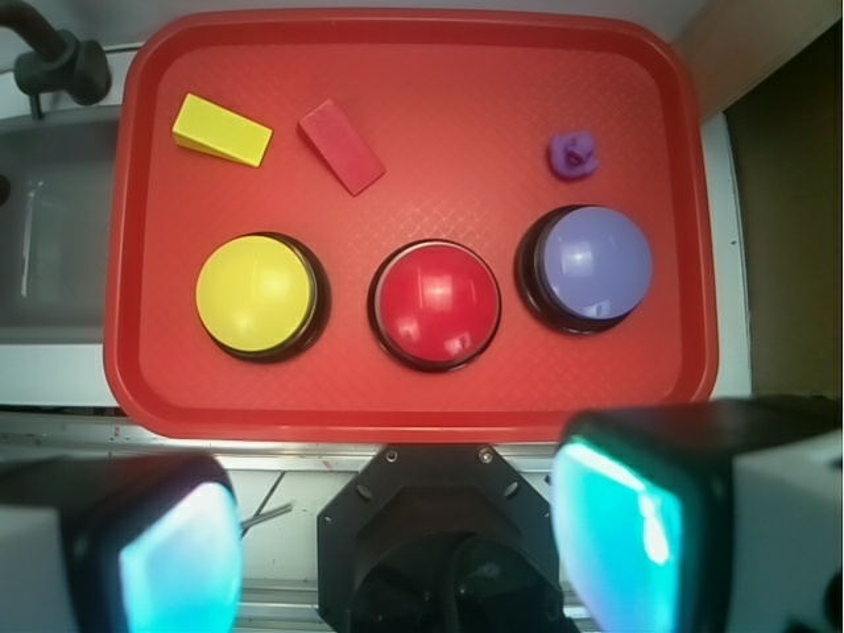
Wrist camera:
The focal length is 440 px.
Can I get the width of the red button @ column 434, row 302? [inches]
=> 3.1
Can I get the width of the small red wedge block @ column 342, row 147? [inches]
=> 1.1
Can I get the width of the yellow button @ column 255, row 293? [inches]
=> 2.8
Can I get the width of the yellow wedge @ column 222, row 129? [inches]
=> 1.2
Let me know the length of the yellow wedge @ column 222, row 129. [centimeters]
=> 6.0
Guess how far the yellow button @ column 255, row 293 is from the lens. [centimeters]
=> 25.5
